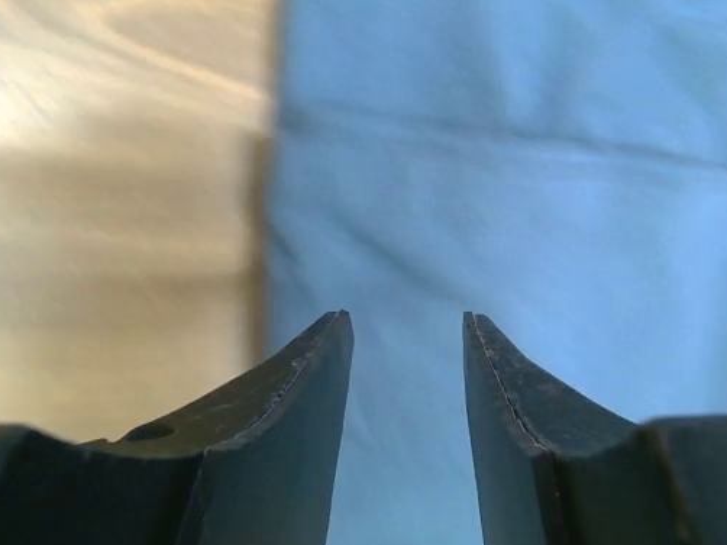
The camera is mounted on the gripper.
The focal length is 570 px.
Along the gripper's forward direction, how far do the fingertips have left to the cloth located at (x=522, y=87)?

The cloth located at (x=522, y=87) is 0.116m ahead.

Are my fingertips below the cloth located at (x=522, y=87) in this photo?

Yes.

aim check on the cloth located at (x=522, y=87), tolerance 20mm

No

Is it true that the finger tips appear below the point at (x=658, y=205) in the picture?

Yes.

